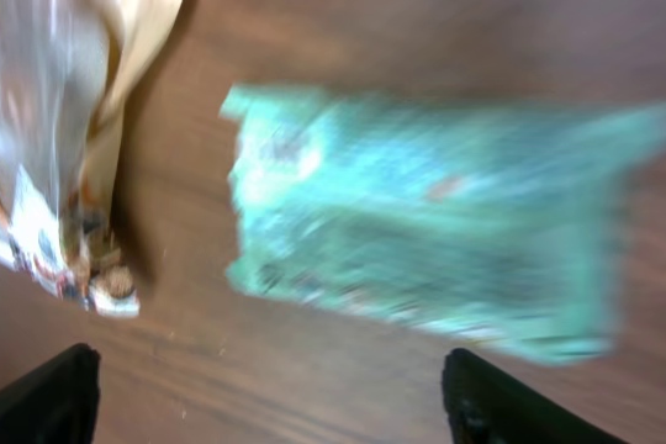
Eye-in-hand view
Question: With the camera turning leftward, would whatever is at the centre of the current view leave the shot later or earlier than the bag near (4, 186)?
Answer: earlier

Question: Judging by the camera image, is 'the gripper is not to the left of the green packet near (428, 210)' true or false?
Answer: false

